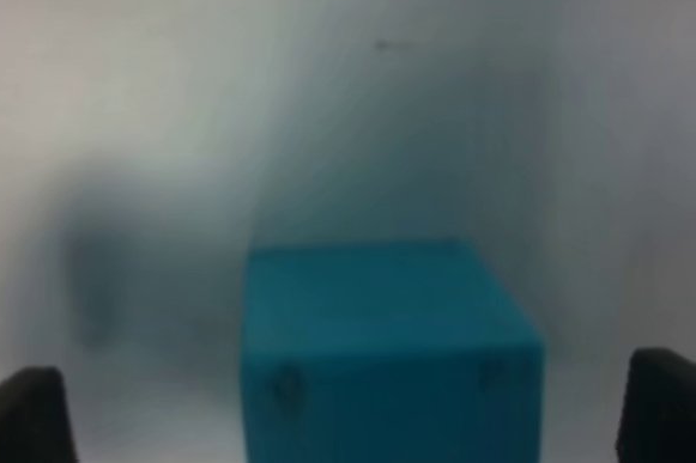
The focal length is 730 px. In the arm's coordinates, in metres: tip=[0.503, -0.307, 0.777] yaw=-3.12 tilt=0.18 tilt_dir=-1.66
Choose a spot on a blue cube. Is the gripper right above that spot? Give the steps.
Blue cube: at (391, 366)
Going straight down, the gripper lands at: (330, 392)
Gap right in the image: about 0.006 m
Gap up in the image: about 0.013 m
Image right, in the arm's axes = (cos(yaw), sin(yaw)) = (cos(-3.12), sin(-3.12)) = (-1.000, -0.022)
Image up, in the arm's axes = (-sin(yaw), cos(yaw)) = (0.022, -1.000)
Move = gap right * image right + gap up * image up = 0.006 * (-1.000, -0.022) + 0.013 * (0.022, -1.000) = (-0.006, -0.013) m
Goal = tip + move = (0.503, -0.307) + (-0.006, -0.013) = (0.497, -0.320) m
Distance to move = sqrt((-0.006)^2 + (-0.013)^2) = 0.014 m
Lined up (within 0.02 m)? 0.014 < 0.02, so yes
